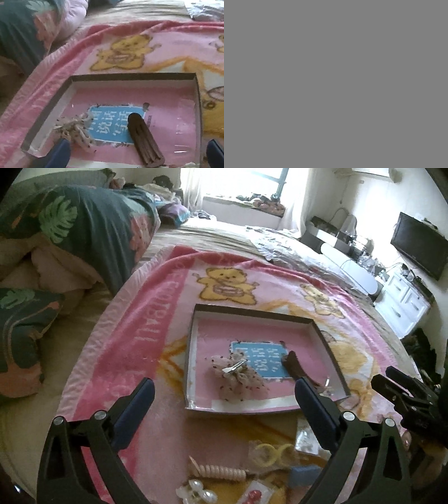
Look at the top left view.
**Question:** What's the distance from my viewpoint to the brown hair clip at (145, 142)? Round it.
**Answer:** Around 26 cm.

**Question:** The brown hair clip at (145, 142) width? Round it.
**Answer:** 3 cm wide.

